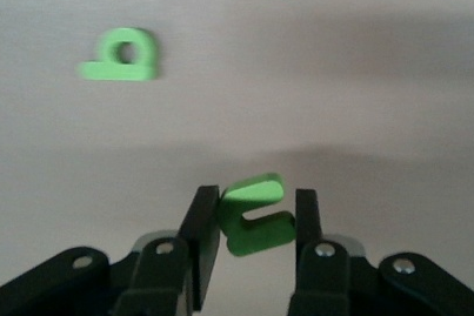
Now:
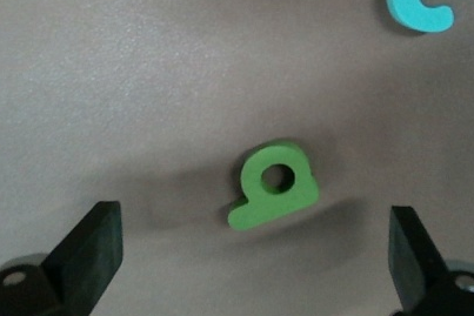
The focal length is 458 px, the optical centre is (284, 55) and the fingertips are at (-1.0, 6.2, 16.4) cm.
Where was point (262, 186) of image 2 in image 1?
[112, 53]
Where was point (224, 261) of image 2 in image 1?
[67, 95]
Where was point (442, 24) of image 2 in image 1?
out of view
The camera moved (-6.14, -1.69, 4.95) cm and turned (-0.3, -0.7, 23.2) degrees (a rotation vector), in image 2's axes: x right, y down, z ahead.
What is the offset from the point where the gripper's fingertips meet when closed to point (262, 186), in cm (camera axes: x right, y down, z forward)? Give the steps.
Same point in image 1: (112, 53)
Lens distortion: small
Without the rotation = (112, 53) rotated by (0.3, 0.7, -23.2) degrees = (131, 117)
Parallax in x = 131 − 262 = -131 px
Pixels from centre = 131 − 284 = -153 px
Depth = (focal length × move right − pixels from centre × move ahead) / parallax = (458 × (-6.14) − (-153) × 4.95) / (-131) = (-2812.12 − (-757.35)) / (-131) = -2054.77 / (-131) = 15.7 cm
Right of the camera = (x − centre x) × depth / focal length = (262 − 284) × 15.7 / 458 = -0.8 cm
Down from the camera = (y − centre y) × depth / focal length = (186 − 55) × 15.7 / 458 = 4.5 cm
Offset = (right, down, depth) − fingertips = (-0.8, 4.5, 15.7) − (-1.0, 6.2, 16.4) = (0.2, -1.7, -0.7) cm
Between the fingers? maybe
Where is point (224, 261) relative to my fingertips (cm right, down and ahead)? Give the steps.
Same point in image 1: (67, 95)
Lens distortion: small
Without the rotation = (67, 95) rotated by (0.3, 0.7, -23.2) degrees = (106, 173)
Parallax in x = 106 − 224 = -118 px
Pixels from centre = 106 − 284 = -178 px
Depth = (focal length × move right − pixels from centre × move ahead) / parallax = (458 × (-6.14) − (-178) × 4.95) / (-118) = (-2812.12 − (-881.1)) / (-118) = -1931.02 / (-118) = 16.4 cm
Right of the camera = (x − centre x) × depth / focal length = (224 − 284) × 16.4 / 458 = -2.1 cm
Down from the camera = (y − centre y) × depth / focal length = (261 − 55) × 16.4 / 458 = 7.4 cm
Offset = (right, down, depth) − fingertips = (-2.1, 7.4, 16.4) − (-1.0, 6.2, 16.4) = (-1.1, 1.2, 0.0) cm
Between the fingers? maybe
